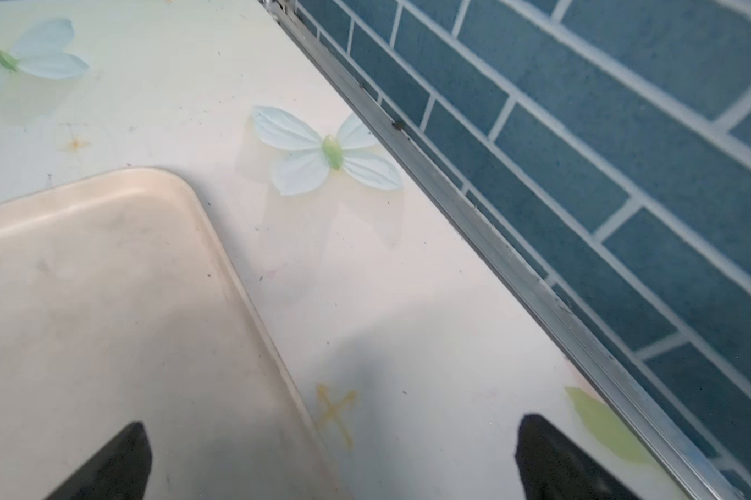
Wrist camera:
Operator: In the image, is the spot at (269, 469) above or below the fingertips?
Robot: below
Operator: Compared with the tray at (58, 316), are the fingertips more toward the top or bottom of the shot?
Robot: bottom
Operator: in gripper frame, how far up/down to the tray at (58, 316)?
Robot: 2.2 centimeters down
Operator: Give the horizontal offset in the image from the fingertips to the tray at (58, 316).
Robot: 12.0 centimeters to the left
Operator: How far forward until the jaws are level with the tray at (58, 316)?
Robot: 7.1 centimeters
